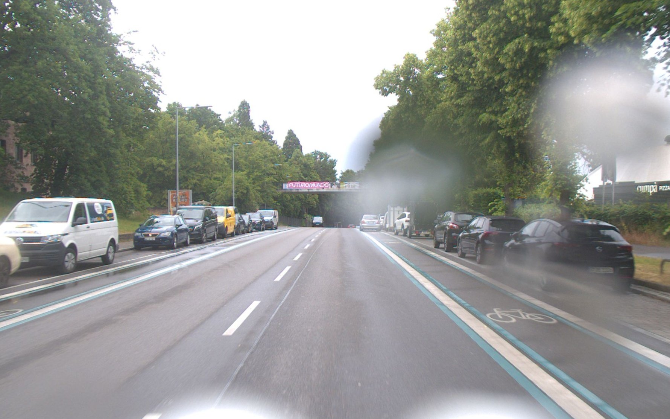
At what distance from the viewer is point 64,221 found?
1624 cm

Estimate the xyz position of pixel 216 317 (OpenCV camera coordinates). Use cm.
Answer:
(-175, 150, 896)

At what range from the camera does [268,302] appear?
1028 centimetres

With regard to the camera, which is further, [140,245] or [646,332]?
[140,245]

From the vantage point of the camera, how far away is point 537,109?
1990 centimetres

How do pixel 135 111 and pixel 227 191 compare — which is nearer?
pixel 135 111

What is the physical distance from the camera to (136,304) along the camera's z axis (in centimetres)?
1028

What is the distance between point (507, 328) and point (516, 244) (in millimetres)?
6848

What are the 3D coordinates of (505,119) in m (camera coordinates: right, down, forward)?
(6.99, -3.49, 24.69)

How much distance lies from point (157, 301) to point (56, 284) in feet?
15.1

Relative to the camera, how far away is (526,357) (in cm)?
653

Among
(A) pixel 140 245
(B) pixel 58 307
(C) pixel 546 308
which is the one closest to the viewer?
(C) pixel 546 308

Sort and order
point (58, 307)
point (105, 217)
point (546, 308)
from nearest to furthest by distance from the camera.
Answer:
point (546, 308) → point (58, 307) → point (105, 217)

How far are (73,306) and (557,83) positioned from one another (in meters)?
15.9

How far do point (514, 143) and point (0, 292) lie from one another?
21.6m

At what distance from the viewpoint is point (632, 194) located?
2688 cm

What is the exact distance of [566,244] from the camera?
39.6 ft

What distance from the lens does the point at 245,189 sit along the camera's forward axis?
2926 inches

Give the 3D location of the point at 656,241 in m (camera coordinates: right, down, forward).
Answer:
(12.04, 1.13, 22.45)

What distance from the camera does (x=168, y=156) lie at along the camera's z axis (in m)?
80.3

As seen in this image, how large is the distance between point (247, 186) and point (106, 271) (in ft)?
191

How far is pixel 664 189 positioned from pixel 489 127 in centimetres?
759
